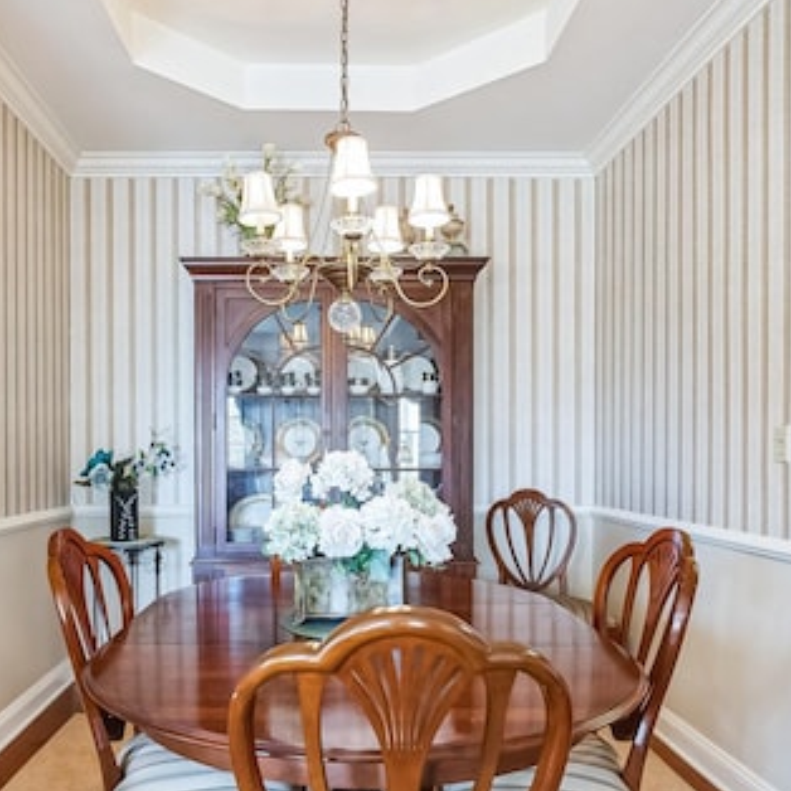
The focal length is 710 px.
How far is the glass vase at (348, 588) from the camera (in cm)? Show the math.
Endpoints: (293, 590), (404, 586)
Actual size ≈ 25.7 cm
Size in the image = √((404 - 293)² + (590 - 586)²) = 111 px
Distance from the camera = focal length × actual size / size in the image = 710 × 25.7 / 111 = 164.4 cm
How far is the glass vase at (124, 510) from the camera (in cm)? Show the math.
Endpoints: (124, 484), (124, 542)
Actual size ≈ 27.5 cm
Size in the image = 542 - 484 = 58 px
Distance from the camera = focal length × actual size / size in the image = 710 × 27.5 / 58 = 336.6 cm
